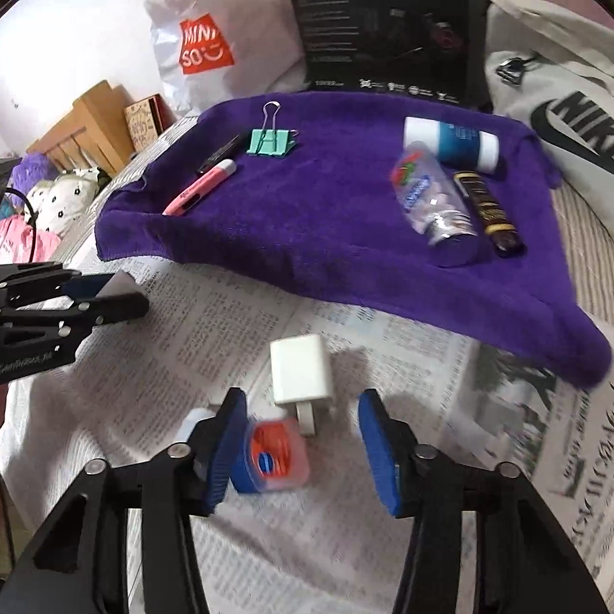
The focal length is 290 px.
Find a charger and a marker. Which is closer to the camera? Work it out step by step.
Charger: pixel (300, 361), depth ≈ 12.4 cm
Marker: pixel (224, 169), depth ≈ 22.8 cm
Compare the depths: 12.4 < 22.8
Closer to the camera: charger
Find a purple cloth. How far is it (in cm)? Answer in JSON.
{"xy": [313, 222], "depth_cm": 18.7}
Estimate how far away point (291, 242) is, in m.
0.14
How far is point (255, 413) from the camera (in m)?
0.14
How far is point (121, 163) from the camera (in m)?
0.67
